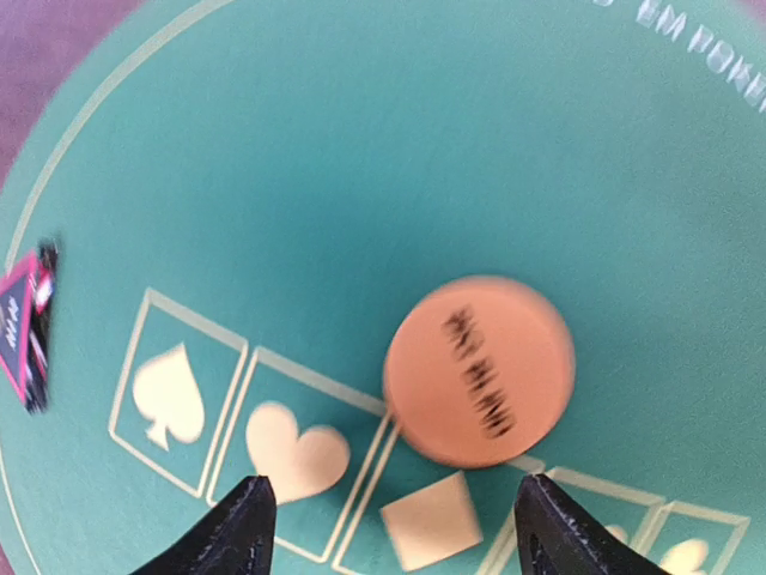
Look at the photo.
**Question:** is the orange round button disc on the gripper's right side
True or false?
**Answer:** True.

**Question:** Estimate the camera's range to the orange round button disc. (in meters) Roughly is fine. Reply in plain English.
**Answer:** 0.10 m, roughly.

